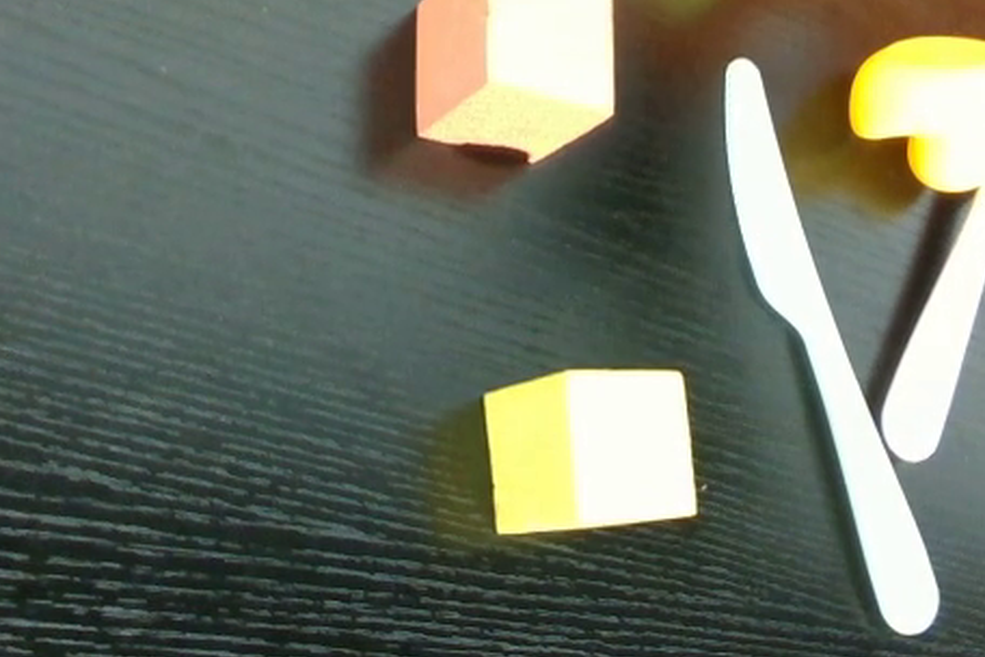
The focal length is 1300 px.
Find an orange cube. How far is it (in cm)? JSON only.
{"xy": [513, 42], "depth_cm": 31.8}
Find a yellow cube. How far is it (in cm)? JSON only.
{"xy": [590, 448], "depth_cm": 31.1}
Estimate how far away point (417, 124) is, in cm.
34.5
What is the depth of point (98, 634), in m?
0.281
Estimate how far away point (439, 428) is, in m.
0.334
